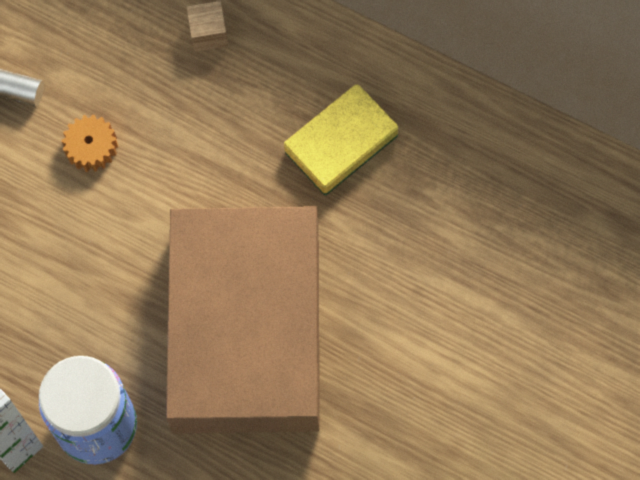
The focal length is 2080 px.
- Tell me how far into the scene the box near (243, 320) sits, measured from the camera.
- 1.95 m
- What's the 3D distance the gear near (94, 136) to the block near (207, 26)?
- 0.16 m
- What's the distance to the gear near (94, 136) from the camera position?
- 2.06 m
